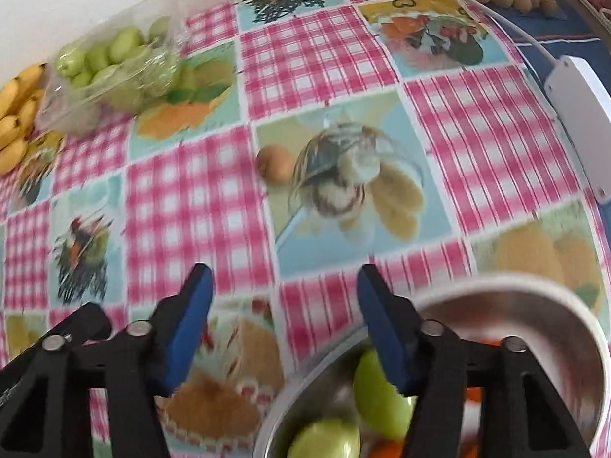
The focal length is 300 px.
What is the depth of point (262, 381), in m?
0.16
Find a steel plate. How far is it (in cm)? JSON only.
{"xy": [530, 289], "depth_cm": 11.6}
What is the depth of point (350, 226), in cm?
18.7
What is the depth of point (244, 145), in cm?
22.7
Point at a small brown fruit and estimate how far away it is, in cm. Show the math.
Position in the image: (276, 161)
Edges: (255, 158), (293, 171)
Span in the image = √((293 - 255)² + (171 - 158)²) = 40 px
Actual span ≈ 2.6 cm
Distance = focal length × actual span / span in the image = 300 × 2.6 / 40 = 19.5 cm
